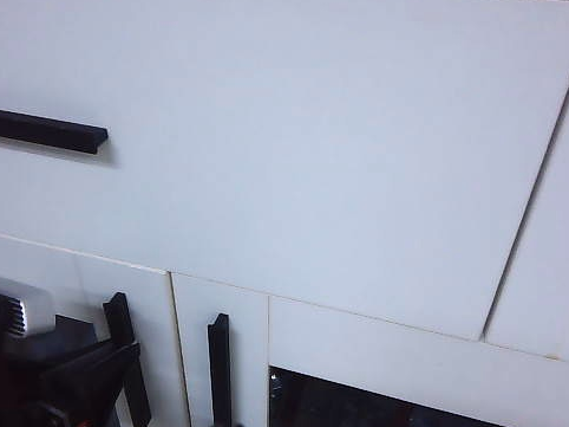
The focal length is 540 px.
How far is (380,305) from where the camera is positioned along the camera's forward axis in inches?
12.58

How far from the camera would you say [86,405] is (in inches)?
12.53

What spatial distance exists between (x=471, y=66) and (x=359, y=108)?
5.1 centimetres

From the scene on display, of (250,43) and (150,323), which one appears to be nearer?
(250,43)

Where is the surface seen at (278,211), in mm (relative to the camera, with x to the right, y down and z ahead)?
(-4, -1, 298)

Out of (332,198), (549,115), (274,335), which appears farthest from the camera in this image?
(274,335)

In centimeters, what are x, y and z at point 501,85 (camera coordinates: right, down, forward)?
(9.1, -5.3, 22.8)

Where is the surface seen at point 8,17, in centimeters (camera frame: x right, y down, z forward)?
(-13.9, -9.9, 27.3)

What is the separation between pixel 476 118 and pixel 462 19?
43 millimetres

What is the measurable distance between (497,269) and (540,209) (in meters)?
0.041

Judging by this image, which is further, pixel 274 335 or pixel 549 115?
pixel 274 335

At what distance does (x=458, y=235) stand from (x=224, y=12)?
6.21 inches

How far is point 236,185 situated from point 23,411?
169mm

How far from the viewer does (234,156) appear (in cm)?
28.5

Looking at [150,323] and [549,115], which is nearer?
[549,115]

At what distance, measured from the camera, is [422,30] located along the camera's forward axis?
224mm

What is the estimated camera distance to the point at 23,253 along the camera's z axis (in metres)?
0.381

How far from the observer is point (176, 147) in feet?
0.957

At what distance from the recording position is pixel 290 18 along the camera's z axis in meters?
0.236

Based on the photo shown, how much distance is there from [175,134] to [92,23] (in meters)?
0.065

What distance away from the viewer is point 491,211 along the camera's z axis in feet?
0.863

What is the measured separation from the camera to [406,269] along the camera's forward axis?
0.298 m

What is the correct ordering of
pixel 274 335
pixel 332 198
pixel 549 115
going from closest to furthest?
pixel 549 115 → pixel 332 198 → pixel 274 335
